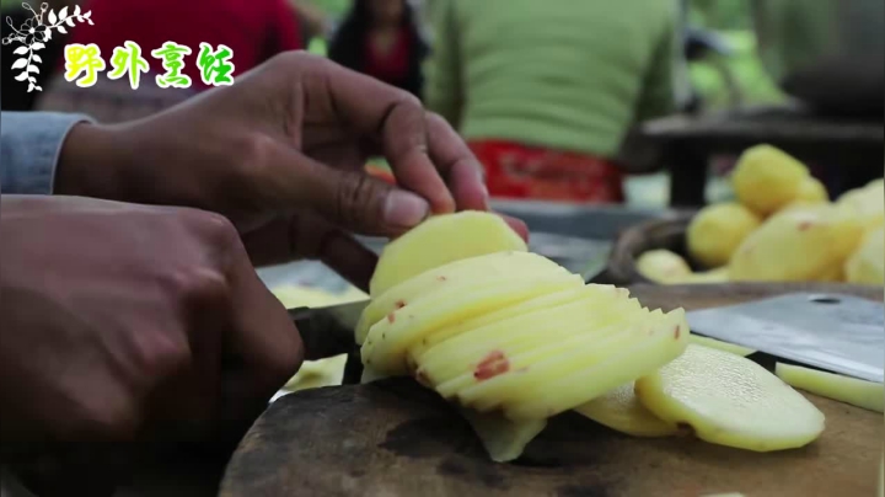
the whole peeled potato at (798, 246) major axis length: 8.5 centimetres.
distance from camera to the whole peeled potato at (798, 246): 83.7 centimetres.
